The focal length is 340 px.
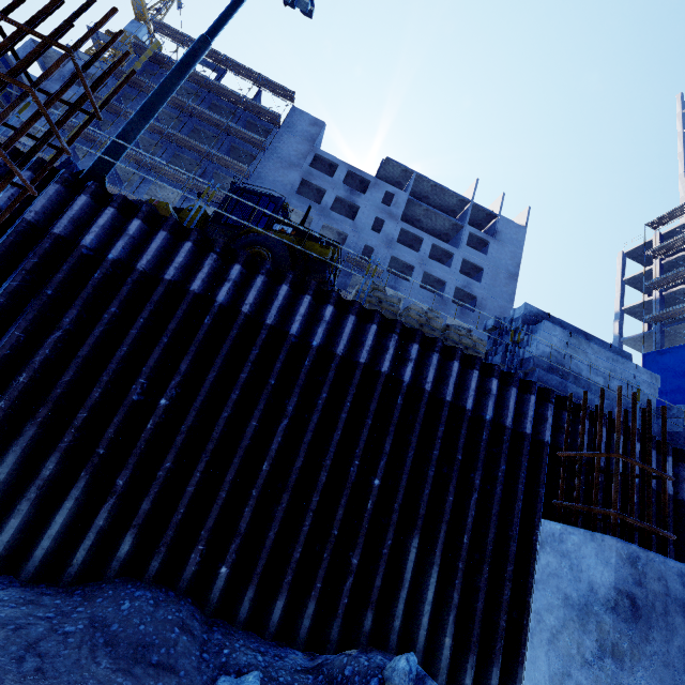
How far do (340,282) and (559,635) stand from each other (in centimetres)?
3320

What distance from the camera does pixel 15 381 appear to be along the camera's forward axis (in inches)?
210

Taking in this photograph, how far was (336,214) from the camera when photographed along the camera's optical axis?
36.6 m

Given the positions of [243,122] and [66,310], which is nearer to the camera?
[66,310]

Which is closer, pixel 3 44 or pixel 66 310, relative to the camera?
pixel 3 44

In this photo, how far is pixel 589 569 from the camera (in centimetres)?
229

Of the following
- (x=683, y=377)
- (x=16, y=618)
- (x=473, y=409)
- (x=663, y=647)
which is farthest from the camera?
(x=683, y=377)

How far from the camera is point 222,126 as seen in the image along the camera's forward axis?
35031mm

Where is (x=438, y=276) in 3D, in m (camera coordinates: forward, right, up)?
(37.84, 10.58, 7.27)

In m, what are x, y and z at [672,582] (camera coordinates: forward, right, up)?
(2.23, 2.15, -1.57)

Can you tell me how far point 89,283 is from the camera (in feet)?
19.6

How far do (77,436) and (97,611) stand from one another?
95.3 inches

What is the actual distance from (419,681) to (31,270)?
865 cm

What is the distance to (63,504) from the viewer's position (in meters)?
5.02

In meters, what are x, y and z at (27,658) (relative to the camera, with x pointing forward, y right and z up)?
(3.47, -3.19, -3.20)

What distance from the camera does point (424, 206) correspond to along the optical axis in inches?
1593

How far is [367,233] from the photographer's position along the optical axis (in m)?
37.0

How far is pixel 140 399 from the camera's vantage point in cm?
574

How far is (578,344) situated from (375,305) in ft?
19.3

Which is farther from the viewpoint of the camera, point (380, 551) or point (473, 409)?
point (473, 409)

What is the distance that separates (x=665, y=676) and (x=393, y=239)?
125 ft

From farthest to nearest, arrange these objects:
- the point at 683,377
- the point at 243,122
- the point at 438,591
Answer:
the point at 243,122 → the point at 683,377 → the point at 438,591

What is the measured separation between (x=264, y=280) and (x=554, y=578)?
20.1 feet
